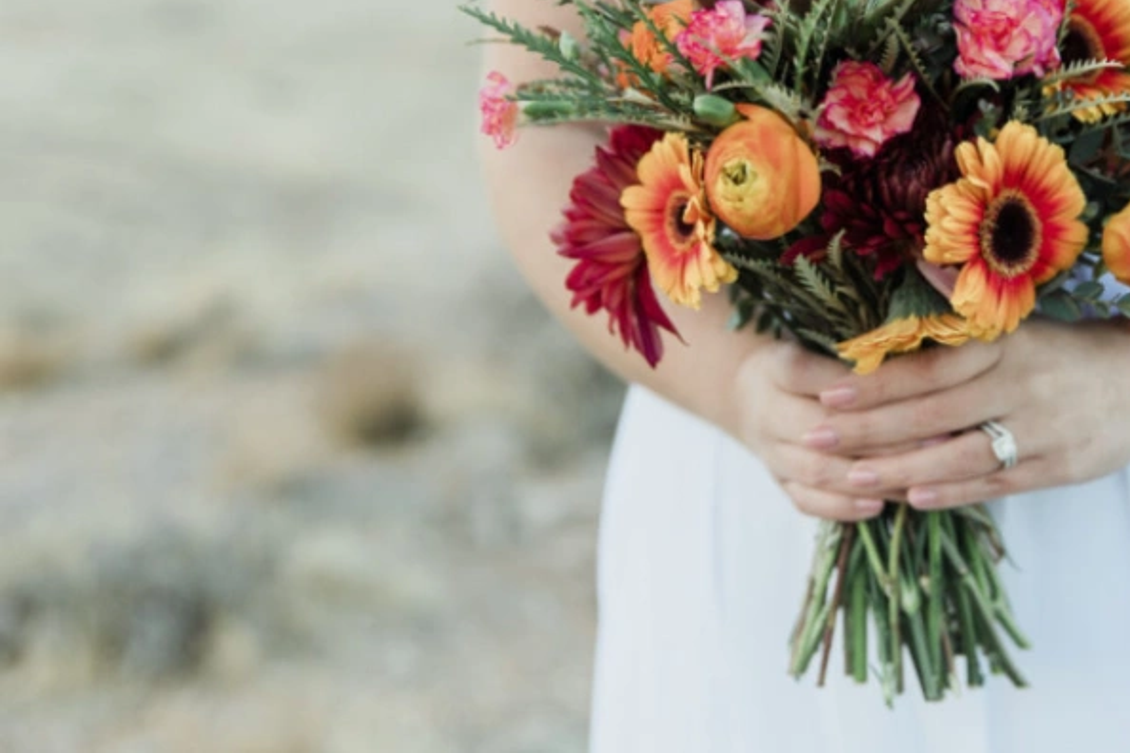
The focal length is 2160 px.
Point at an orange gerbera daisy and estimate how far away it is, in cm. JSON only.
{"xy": [1005, 225], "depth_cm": 90.4}
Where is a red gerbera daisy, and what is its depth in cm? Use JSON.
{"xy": [613, 248], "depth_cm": 95.2}
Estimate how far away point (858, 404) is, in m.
1.023
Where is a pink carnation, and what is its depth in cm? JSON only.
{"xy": [866, 109], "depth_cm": 88.9}
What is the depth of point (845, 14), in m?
0.898
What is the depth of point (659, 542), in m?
1.187
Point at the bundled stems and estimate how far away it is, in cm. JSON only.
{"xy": [910, 603], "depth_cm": 105.5}
